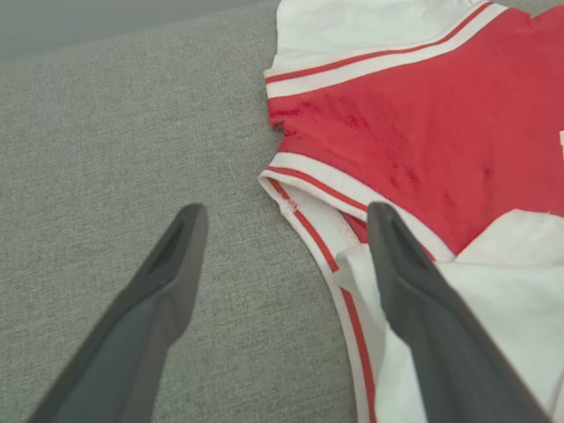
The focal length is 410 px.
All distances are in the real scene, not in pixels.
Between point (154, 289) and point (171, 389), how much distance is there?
0.365 feet

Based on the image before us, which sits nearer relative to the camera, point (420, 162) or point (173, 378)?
point (173, 378)

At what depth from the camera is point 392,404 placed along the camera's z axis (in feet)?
0.496

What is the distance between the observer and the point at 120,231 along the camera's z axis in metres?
0.202

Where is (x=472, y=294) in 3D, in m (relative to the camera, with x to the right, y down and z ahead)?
(0.076, 0.033, 0.167)

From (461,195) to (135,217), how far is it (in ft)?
0.532

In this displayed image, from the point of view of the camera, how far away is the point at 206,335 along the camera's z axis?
179 millimetres

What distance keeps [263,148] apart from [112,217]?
8.7cm

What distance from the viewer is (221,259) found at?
7.60 inches

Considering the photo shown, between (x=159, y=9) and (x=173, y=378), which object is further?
(x=159, y=9)

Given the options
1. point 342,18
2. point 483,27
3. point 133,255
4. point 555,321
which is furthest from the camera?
point 342,18

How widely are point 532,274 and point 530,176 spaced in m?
0.061

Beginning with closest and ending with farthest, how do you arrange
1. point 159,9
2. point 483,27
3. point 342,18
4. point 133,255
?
point 133,255
point 483,27
point 342,18
point 159,9

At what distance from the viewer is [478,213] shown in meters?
0.198

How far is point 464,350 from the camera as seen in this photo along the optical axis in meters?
0.068

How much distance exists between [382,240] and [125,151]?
6.91 inches

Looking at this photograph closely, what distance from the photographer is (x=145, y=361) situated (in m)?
0.070

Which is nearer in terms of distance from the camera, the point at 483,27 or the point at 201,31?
the point at 483,27

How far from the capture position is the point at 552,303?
6.47 inches

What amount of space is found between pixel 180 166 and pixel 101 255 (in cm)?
6.0

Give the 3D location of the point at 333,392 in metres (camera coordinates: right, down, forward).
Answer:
(0.021, 0.073, 0.168)

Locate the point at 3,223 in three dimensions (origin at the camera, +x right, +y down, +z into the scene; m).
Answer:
(-0.146, 0.006, 0.208)

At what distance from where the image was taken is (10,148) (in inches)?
9.16
